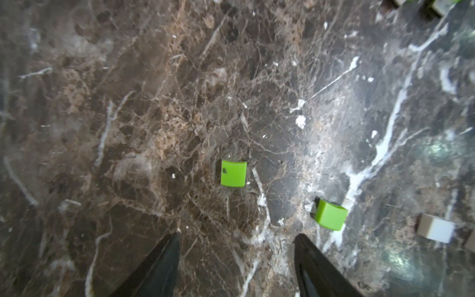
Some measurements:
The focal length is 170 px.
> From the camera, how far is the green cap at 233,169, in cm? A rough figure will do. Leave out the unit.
12
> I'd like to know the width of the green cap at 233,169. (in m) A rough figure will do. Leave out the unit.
0.02
